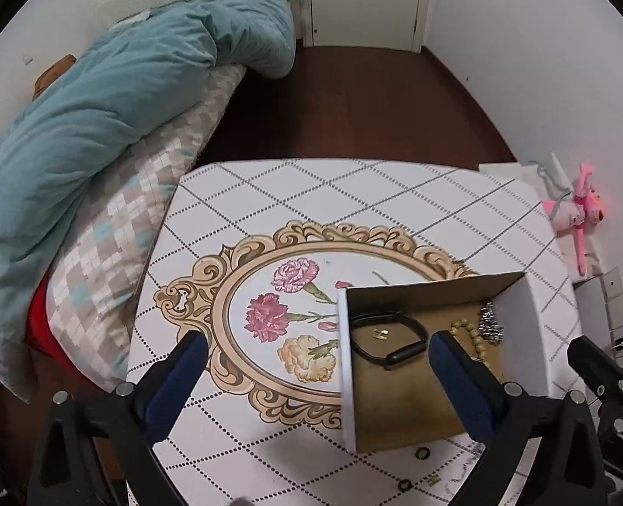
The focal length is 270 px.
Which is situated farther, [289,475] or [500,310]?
[500,310]

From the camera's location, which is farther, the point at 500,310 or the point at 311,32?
the point at 311,32

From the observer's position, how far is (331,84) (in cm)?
127.0

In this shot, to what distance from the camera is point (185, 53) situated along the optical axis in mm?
325

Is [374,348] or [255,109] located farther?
[255,109]

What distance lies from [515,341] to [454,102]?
1.51 metres

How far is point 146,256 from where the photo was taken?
0.31 meters

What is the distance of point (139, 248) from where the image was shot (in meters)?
0.31

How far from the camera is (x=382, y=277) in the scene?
267mm

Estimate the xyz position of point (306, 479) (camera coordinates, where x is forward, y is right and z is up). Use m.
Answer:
(0.177, -0.006, -0.203)

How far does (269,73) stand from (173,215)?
776 millimetres

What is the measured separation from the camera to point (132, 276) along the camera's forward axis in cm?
29.2

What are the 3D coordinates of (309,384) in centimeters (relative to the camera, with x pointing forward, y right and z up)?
(22.2, -0.2, -11.8)

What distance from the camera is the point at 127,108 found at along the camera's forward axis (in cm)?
27.5

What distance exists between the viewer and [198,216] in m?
0.32

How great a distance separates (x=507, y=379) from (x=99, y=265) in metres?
0.48

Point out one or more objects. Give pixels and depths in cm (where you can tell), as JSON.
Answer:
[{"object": "silver chain", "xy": [492, 326]}, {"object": "black bracelet", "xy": [406, 354]}, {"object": "wooden bead bracelet", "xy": [471, 331]}, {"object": "teal duvet", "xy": [96, 101]}, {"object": "open cardboard box", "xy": [533, 333], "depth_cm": 16.8}]

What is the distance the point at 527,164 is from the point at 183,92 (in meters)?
1.18
